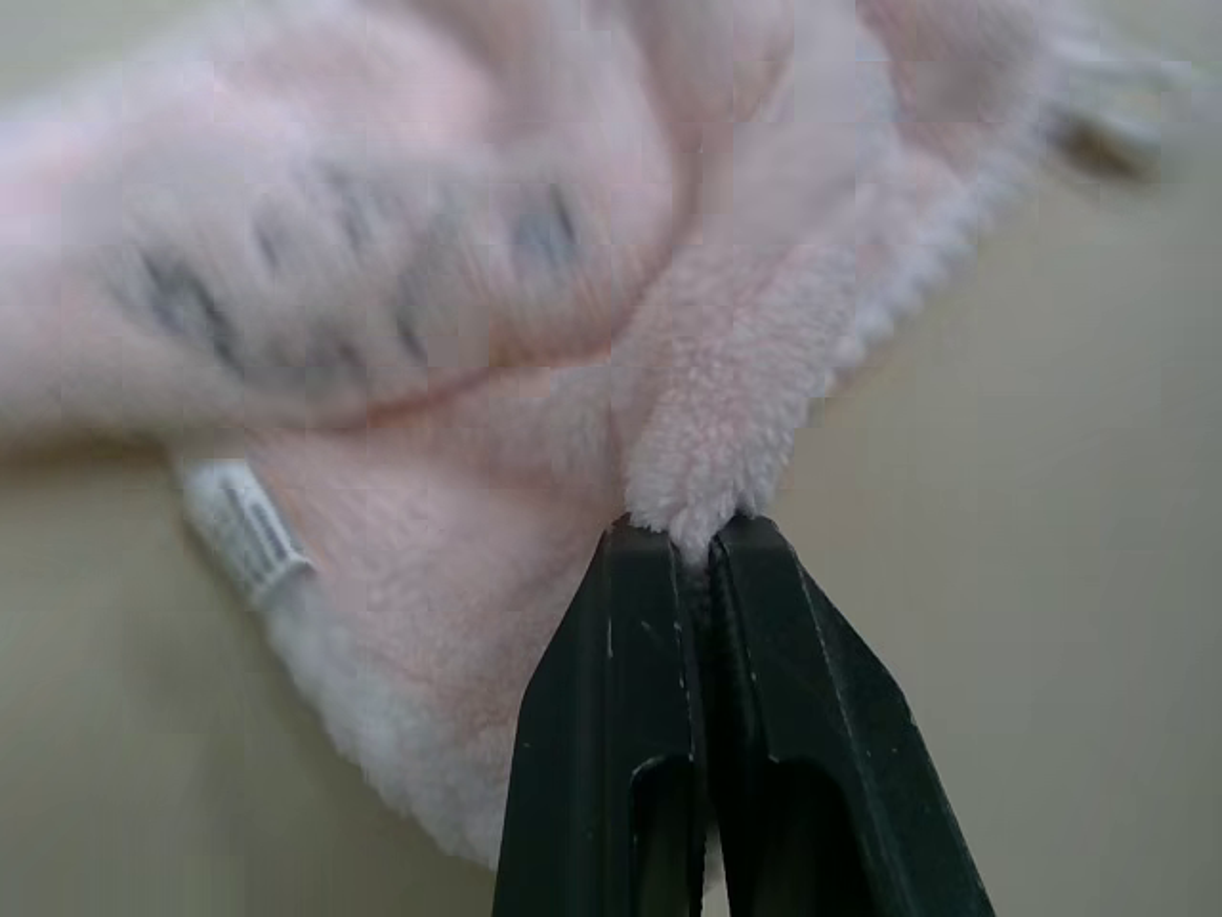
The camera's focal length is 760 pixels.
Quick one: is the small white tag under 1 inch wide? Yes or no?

yes

